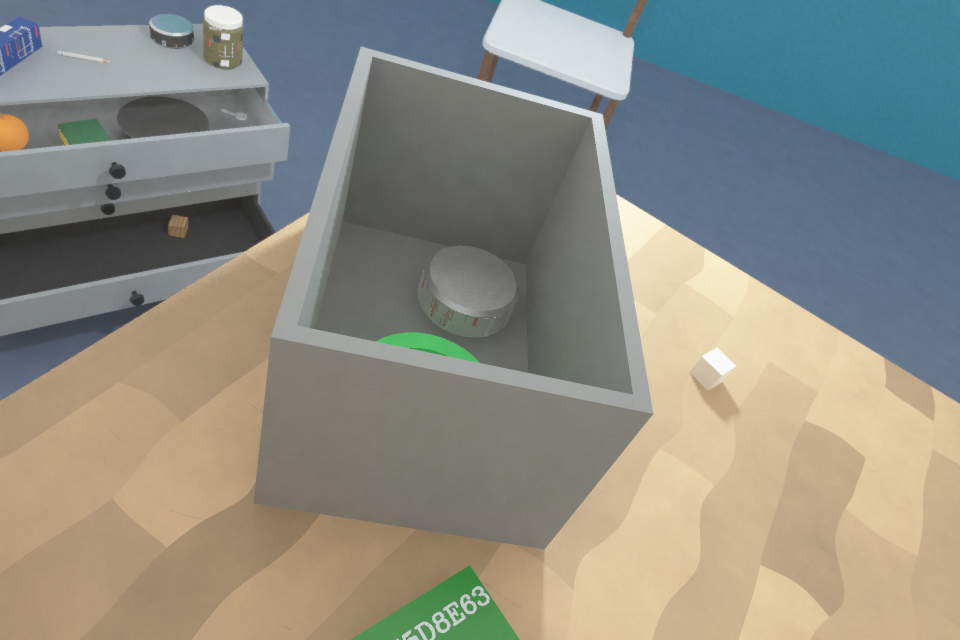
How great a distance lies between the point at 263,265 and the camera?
0.60m

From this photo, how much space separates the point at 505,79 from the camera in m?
2.82

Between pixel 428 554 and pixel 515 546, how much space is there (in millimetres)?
63

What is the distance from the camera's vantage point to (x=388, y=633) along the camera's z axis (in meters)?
0.41

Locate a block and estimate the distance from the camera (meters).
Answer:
(712,369), 0.636 meters

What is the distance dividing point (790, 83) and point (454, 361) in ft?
11.24

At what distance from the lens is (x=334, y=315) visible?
0.58 m

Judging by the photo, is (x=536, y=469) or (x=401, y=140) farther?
(x=401, y=140)

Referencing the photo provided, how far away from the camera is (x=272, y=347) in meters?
0.34

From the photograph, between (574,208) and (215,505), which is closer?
(215,505)

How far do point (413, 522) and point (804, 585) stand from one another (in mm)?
305

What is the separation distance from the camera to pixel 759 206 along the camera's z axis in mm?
2714

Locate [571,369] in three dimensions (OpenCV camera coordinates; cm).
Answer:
(6.3, 3.4, 48.9)

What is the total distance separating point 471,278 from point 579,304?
0.425ft

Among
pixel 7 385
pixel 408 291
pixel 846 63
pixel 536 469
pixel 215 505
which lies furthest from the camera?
pixel 846 63

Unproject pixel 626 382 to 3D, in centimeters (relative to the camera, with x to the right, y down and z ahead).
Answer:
(8.1, 3.5, 39.2)

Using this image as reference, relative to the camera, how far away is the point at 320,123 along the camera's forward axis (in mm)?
2278

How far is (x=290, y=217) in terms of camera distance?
76.82 inches
